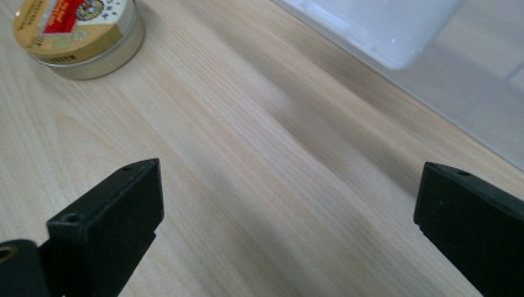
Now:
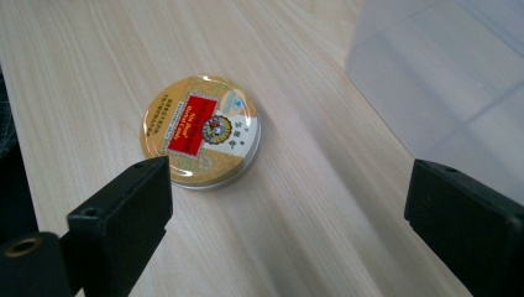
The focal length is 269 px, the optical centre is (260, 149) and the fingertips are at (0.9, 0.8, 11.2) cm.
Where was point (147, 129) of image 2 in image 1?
[20, 23]
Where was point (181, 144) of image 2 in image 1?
[55, 27]
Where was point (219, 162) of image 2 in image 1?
[93, 32]
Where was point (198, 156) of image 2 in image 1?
[73, 32]
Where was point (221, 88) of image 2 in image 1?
out of view
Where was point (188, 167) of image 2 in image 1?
[63, 42]
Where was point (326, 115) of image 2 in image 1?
out of view
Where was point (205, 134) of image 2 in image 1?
[79, 15]
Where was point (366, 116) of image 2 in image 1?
out of view
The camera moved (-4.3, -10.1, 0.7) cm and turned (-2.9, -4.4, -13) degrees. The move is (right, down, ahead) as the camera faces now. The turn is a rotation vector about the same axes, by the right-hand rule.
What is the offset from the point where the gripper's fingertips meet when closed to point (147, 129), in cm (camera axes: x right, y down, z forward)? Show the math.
Match in image 1: (20, 23)
Lens distortion: small
Corrected for the turn = (20, 23) rotated by (2.9, 4.4, 13) degrees = (82, -33)
Shift in y = -33 - 129 = -162 px
Pixels from centre = -33 - 149 = -182 px
Depth = (focal length * move down - pixels from centre * move ahead) / shift = (269 * (-10.1) - (-182) * 0.7) / (-162) = (-2716.9 - (-127.4)) / (-162) = -2589.5 / (-162) = 16.0 cm
Right of the camera = (x - centre x) * depth / focal length = (147 - 260) * 16.0 / 269 = -6.7 cm
Down from the camera = (y - centre y) * depth / focal length = (129 - 149) * 16.0 / 269 = -1.2 cm
From the fingertips = (right, down, depth) - fingertips = (-6.7, -1.2, 16.0) - (0.9, 0.8, 11.2) = (-7.6, -2.0, 4.8) cm
Would the fingertips close on that exact spot? no
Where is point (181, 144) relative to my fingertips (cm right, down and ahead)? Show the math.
Match in image 1: (55, 27)
Lens distortion: small
Corrected for the turn = (55, 27) rotated by (2.9, 4.4, 13) degrees = (113, -23)
Shift in y = -23 - 144 = -167 px
Pixels from centre = -23 - 149 = -172 px
Depth = (focal length * move down - pixels from centre * move ahead) / shift = (269 * (-10.1) - (-172) * 0.7) / (-167) = (-2716.9 - (-120.4)) / (-167) = -2596.5 / (-167) = 15.5 cm
Right of the camera = (x - centre x) * depth / focal length = (181 - 260) * 15.5 / 269 = -4.6 cm
Down from the camera = (y - centre y) * depth / focal length = (144 - 149) * 15.5 / 269 = -0.3 cm
From the fingertips = (right, down, depth) - fingertips = (-4.6, -0.3, 15.5) - (0.9, 0.8, 11.2) = (-5.5, -1.1, 4.3) cm
Would the fingertips close on that exact spot? no
